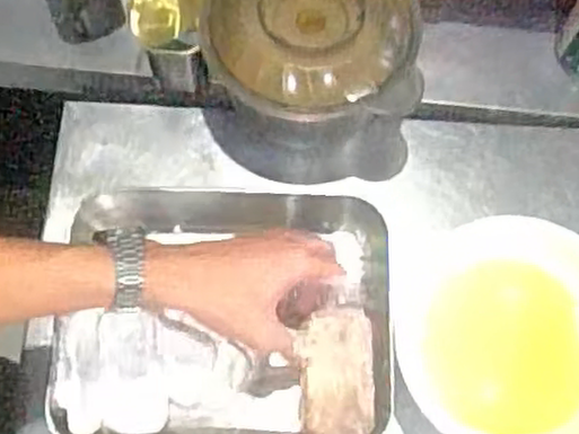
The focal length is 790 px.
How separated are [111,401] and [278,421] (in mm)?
128

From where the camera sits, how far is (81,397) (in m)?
0.605

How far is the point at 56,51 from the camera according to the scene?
75.6 centimetres

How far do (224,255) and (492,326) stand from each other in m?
0.224

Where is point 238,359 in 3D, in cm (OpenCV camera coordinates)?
(-4.0, 11.3, 63.8)

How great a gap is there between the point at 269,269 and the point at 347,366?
0.116 metres

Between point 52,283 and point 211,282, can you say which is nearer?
point 52,283

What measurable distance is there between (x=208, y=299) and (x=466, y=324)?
0.722 feet

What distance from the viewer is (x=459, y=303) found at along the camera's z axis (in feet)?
2.067

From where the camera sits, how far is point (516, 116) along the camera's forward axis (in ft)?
2.398

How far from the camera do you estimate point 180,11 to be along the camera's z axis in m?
0.679

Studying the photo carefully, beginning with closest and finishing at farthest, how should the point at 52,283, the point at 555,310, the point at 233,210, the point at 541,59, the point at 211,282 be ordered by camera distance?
the point at 52,283 < the point at 211,282 < the point at 555,310 < the point at 233,210 < the point at 541,59

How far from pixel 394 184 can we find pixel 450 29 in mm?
163

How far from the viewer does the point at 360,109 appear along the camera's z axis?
0.615m

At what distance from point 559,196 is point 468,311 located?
6.40 inches

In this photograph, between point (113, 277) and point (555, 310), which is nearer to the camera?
point (113, 277)

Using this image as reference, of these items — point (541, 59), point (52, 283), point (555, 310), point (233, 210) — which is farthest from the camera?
point (541, 59)

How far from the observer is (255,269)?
1.759ft

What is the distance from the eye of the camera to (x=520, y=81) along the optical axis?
0.736m

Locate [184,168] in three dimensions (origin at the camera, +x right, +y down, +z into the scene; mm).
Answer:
(-93, -43, 706)

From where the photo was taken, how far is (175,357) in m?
0.613

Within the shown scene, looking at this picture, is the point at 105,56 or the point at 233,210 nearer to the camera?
the point at 233,210

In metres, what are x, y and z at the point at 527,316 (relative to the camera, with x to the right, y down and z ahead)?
(0.180, 0.075, 0.603)
